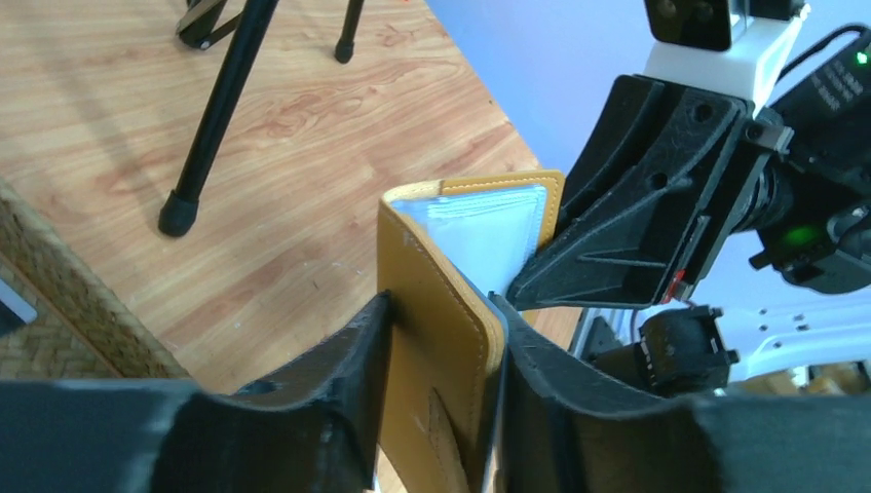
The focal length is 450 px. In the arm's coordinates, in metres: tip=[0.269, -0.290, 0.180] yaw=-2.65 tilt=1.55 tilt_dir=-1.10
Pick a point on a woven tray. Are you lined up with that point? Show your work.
Woven tray: at (85, 341)
Spot straight below the gripper: (250, 417)
Gap right in the picture ≈ -0.089 m
Gap up in the picture ≈ 0.016 m
Picture right, in the arm's axes = (cos(yaw), sin(yaw)) = (cos(-2.65), sin(-2.65)) = (-0.882, -0.472)
Picture up, in the arm's axes = (-sin(yaw), cos(yaw)) = (0.472, -0.882)
Move = gap right * picture right + gap up * picture up = -0.089 * (-0.882, -0.472) + 0.016 * (0.472, -0.882) = (0.086, 0.028) m
Goal = tip + move = (0.269, -0.290) + (0.086, 0.028) = (0.355, -0.262) m
Distance to move = sqrt(0.086^2 + 0.028^2) = 0.090 m
Lined up (within 0.02 m)? 0.090 >= 0.02, so no
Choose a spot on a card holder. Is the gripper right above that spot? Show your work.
Card holder: at (463, 228)
Spot straight below the gripper: (250, 417)
Gap right in the picture ≈ 0.001 m
Gap up in the picture ≈ 0.025 m
Picture right, in the arm's axes = (cos(yaw), sin(yaw)) = (cos(-2.65), sin(-2.65)) = (-0.882, -0.472)
Picture up, in the arm's axes = (-sin(yaw), cos(yaw)) = (0.472, -0.882)
Move = gap right * picture right + gap up * picture up = 0.001 * (-0.882, -0.472) + 0.025 * (0.472, -0.882) = (0.011, -0.023) m
Goal = tip + move = (0.269, -0.290) + (0.011, -0.023) = (0.280, -0.313) m
Distance to move = sqrt(0.011^2 + (-0.023)^2) = 0.025 m
Lined up (within 0.02 m)? 0.025 >= 0.02, so no
